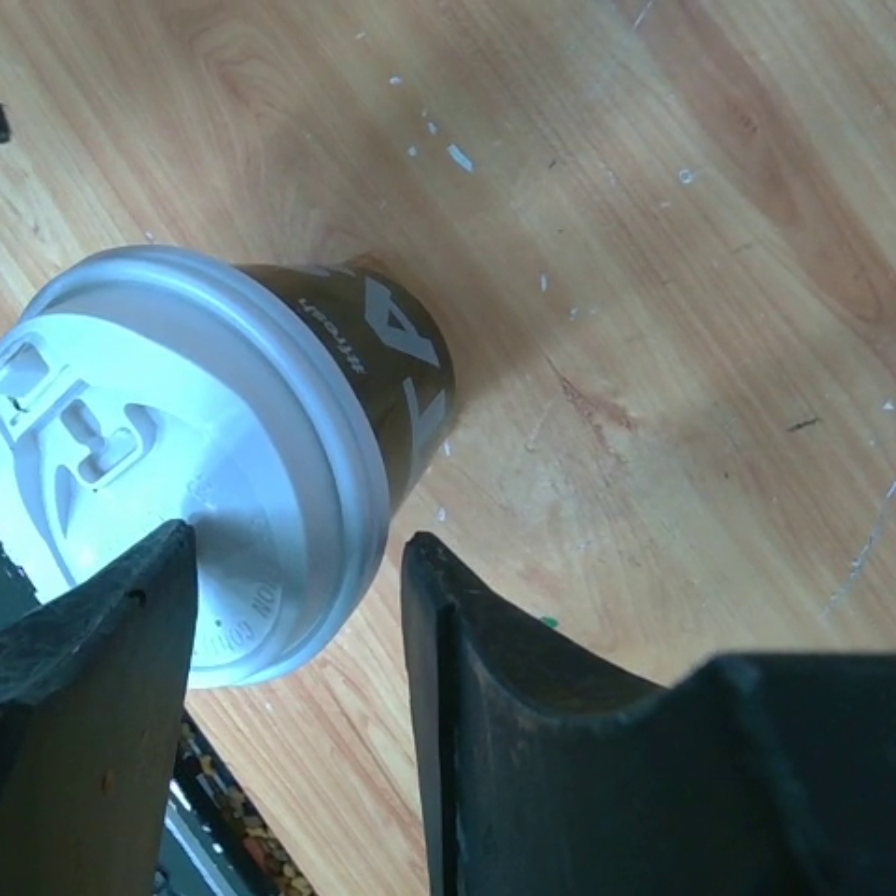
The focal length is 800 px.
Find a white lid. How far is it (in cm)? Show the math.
Position in the image: (165, 406)
Opposite edges: (13, 328), (351, 607)
Size in pixels = sqrt((351 - 13)^2 + (607 - 328)^2) = 438 px
Physical size ≈ 7.8 cm
Distance from the camera = focal length * physical size / size in pixels = 800 * 7.8 / 438 = 14.2 cm
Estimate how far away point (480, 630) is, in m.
0.093
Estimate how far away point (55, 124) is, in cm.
25.9
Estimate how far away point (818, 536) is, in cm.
19.5
